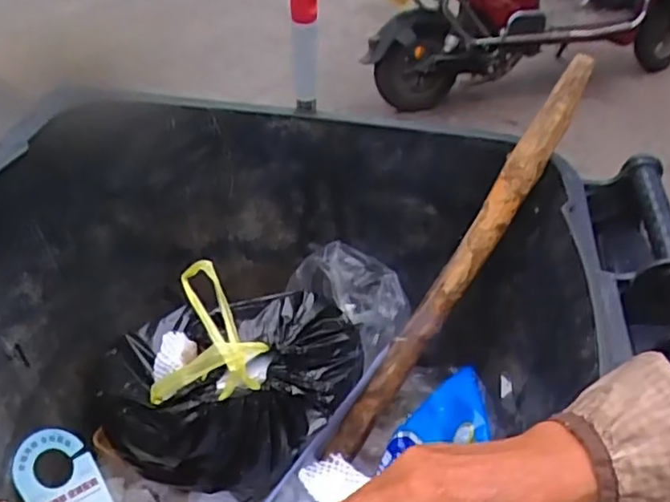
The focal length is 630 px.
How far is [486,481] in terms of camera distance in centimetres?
30.8

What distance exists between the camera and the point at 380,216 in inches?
30.34

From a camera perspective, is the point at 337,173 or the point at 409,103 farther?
the point at 409,103

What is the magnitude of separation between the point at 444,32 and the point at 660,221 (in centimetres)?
174.1

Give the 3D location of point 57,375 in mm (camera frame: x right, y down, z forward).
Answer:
(-327, 147, 741)

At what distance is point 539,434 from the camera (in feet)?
1.118

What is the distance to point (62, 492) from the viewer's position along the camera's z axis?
67.5cm

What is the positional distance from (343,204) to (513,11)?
1872 millimetres

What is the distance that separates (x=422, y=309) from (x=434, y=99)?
211.7cm

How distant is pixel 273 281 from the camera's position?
2.859 ft

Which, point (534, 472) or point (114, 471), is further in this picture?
point (114, 471)

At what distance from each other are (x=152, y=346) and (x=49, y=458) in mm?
157

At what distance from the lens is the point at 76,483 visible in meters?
0.676

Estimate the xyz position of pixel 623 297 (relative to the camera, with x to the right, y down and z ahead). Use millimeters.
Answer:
(249, 40, 539)

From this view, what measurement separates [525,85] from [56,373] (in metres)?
2.269

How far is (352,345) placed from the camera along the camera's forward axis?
692 millimetres

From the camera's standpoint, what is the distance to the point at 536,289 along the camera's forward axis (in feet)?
2.111

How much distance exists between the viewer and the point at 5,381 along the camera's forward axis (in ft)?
2.121

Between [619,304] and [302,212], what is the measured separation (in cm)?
39.5

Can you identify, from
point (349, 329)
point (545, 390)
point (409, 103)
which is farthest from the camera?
point (409, 103)

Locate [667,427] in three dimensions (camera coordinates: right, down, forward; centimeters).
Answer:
(16.4, 8.7, 30.8)

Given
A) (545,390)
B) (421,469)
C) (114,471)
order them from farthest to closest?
(114,471), (545,390), (421,469)

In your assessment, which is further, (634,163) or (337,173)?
(337,173)
